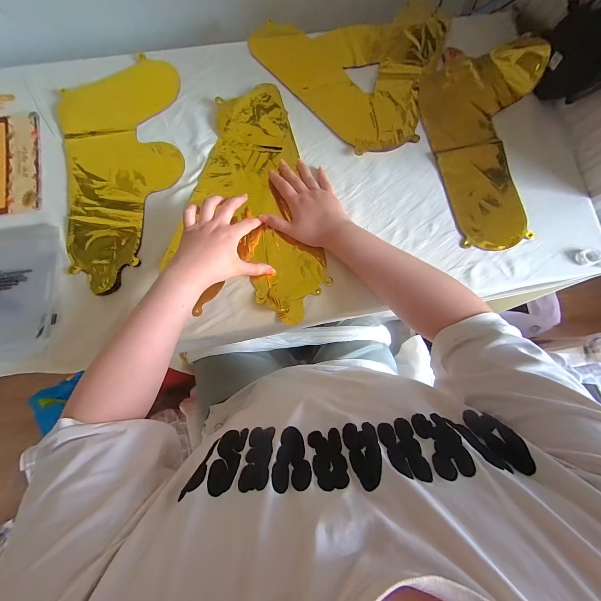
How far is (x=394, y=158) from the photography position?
459 millimetres

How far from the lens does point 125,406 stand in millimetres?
312

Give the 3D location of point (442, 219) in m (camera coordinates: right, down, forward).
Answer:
(0.243, -0.139, 0.438)

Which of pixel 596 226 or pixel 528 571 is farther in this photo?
pixel 596 226

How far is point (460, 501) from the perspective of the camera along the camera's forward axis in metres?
0.184

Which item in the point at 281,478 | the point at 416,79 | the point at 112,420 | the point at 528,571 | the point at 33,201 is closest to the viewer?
the point at 528,571

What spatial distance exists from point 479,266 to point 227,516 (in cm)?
47.6

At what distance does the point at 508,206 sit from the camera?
43.5cm

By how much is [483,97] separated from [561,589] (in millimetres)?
660

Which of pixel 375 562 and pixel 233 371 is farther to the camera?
pixel 233 371

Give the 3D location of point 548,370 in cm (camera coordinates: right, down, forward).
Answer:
(25.2, 7.1, 25.9)

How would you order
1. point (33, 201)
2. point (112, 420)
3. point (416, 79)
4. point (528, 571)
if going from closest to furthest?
point (528, 571), point (112, 420), point (33, 201), point (416, 79)

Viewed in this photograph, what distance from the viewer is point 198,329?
15.89 inches

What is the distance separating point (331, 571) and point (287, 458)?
88mm

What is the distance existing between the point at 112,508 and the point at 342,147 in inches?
22.10

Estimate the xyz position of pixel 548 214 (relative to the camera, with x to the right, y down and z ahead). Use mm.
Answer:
(491, -171, 505)

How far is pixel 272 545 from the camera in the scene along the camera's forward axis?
16.9 cm

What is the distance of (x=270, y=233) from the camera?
1.416 feet

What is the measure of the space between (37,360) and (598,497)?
621 mm

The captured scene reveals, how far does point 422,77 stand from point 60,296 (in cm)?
75.1

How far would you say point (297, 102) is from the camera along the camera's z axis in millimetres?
475

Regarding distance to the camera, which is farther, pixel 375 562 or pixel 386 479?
pixel 386 479

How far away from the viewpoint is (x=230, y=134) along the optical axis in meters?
0.465
